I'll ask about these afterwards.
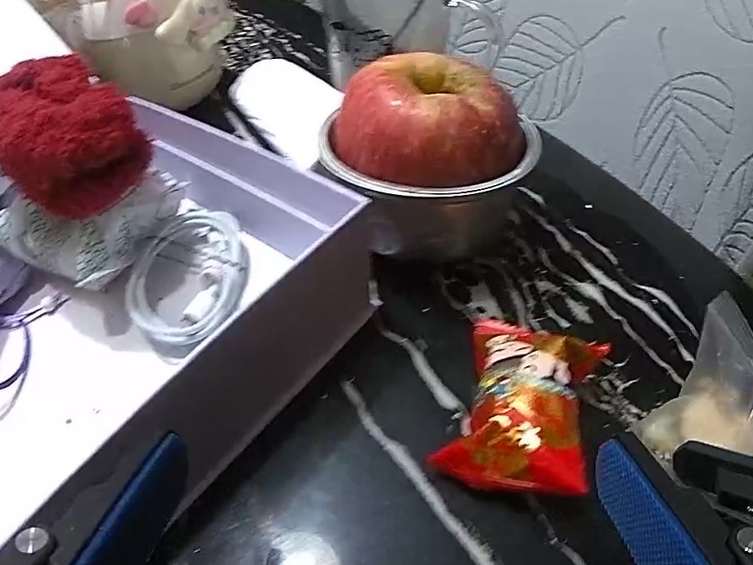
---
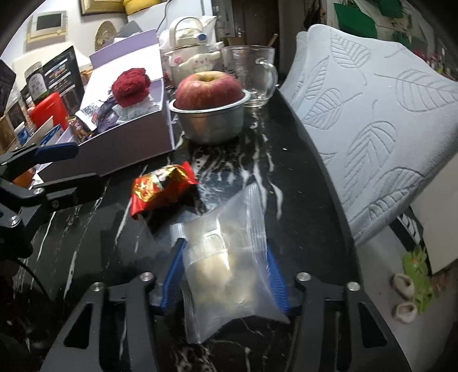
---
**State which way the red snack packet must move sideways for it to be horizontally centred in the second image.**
right

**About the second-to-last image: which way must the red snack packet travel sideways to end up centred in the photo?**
left

